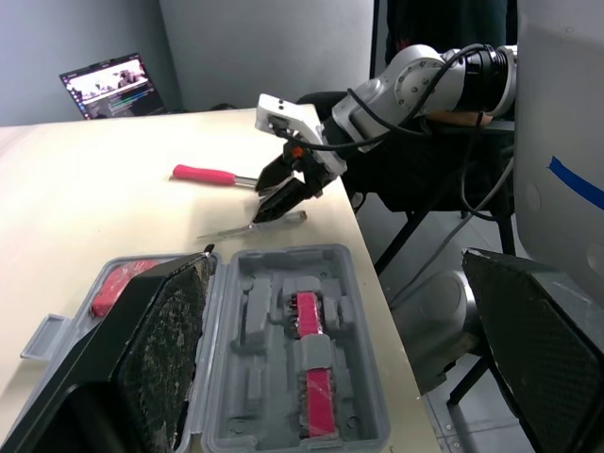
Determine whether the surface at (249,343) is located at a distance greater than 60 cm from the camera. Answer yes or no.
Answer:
No.
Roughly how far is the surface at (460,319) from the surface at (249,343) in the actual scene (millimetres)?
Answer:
233
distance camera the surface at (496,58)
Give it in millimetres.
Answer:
334
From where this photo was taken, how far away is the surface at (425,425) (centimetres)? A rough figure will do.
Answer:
24
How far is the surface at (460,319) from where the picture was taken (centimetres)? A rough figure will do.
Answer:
39
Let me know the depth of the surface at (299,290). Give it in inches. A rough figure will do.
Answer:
13
